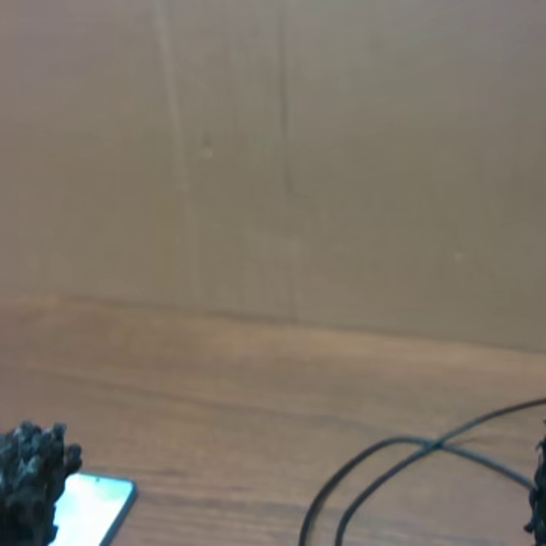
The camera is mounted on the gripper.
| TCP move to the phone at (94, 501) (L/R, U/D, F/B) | left: 7.0 in, down: 10.8 in and forward: 8.6 in |
